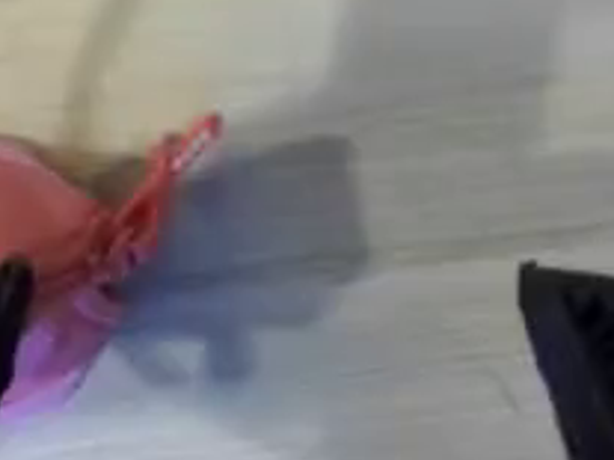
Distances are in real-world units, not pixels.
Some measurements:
What's the spatial distance between the spot at x=194, y=277 and the spot at x=13, y=93? -> 7.5 cm
Find the real distance, not the image one, between the spot at x=490, y=280 and the spot at x=425, y=140. -> 4.6 cm
From this vantage point, how far off is the spot at x=360, y=66? -> 31.4 cm
